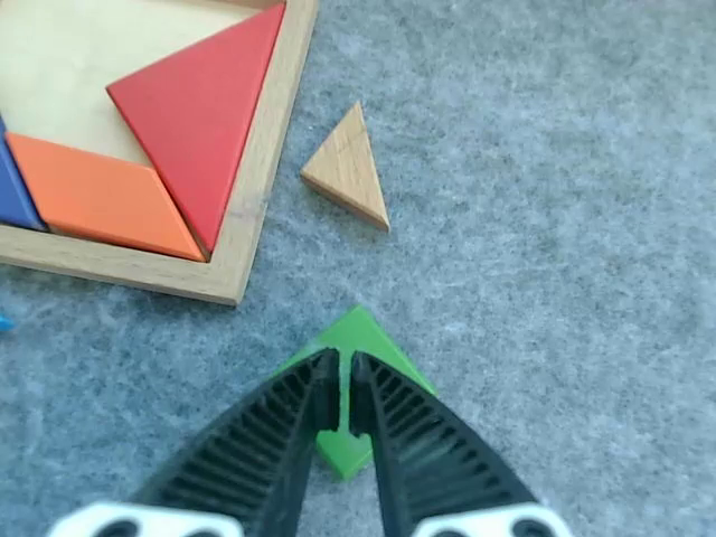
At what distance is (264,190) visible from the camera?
0.521 ft

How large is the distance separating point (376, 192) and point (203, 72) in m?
0.071

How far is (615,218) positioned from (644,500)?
0.289 feet

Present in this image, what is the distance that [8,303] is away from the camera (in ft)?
0.493

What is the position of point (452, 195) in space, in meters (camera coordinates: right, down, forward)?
(0.028, -0.025, 0.171)

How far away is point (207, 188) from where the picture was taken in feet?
0.510

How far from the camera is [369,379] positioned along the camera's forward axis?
11.2 centimetres

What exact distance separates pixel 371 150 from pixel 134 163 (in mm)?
76

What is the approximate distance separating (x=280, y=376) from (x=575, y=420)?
92 millimetres

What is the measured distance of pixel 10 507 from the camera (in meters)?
0.134

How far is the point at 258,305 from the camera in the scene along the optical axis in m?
0.155

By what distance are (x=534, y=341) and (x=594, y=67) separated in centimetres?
11.0

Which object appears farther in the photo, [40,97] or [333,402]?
[40,97]

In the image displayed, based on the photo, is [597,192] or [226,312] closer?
[226,312]

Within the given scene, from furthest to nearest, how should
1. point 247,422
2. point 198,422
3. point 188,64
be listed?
point 188,64, point 198,422, point 247,422

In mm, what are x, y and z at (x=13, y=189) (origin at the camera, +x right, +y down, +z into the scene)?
(-106, -23, 149)

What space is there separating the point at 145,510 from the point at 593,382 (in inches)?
5.08

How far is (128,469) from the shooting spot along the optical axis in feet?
0.455

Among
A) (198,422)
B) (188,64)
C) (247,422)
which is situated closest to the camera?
(247,422)

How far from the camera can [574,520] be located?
0.142m

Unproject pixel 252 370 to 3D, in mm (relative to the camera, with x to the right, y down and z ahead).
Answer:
(-35, 30, 149)

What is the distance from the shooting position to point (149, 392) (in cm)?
14.5

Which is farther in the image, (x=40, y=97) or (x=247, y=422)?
(x=40, y=97)
